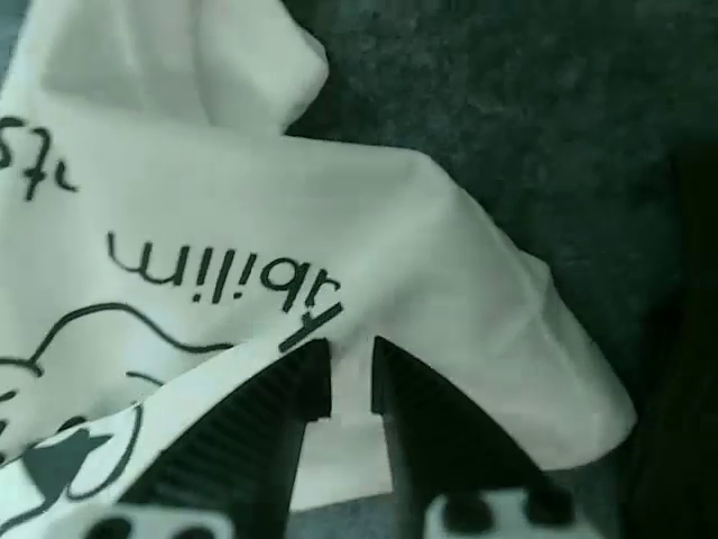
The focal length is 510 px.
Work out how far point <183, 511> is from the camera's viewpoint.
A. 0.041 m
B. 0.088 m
B.
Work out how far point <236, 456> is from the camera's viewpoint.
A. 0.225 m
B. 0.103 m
B.
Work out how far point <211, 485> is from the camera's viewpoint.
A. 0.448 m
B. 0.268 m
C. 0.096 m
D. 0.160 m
C.
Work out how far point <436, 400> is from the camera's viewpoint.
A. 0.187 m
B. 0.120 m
B.
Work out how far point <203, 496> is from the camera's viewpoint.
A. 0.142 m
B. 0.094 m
B.
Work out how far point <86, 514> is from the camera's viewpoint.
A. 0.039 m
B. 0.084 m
B.
